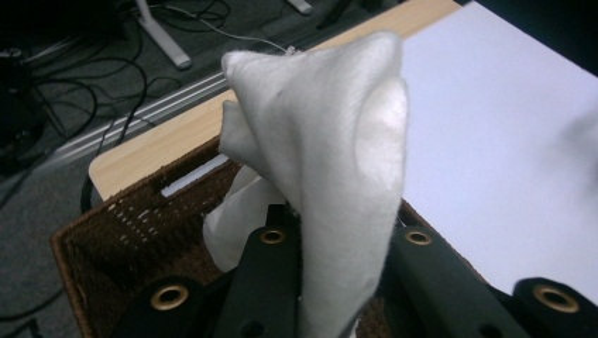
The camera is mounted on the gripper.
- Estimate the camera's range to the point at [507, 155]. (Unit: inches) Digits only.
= 18.5
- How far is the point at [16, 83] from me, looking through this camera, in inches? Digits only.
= 44.6
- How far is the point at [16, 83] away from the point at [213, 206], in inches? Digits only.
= 49.6
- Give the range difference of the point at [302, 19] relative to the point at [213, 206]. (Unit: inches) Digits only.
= 49.4
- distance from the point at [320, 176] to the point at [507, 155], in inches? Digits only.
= 20.4
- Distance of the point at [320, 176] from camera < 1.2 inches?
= No
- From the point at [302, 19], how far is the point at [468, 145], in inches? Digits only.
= 55.9
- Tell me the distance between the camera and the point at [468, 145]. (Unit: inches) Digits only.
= 18.7
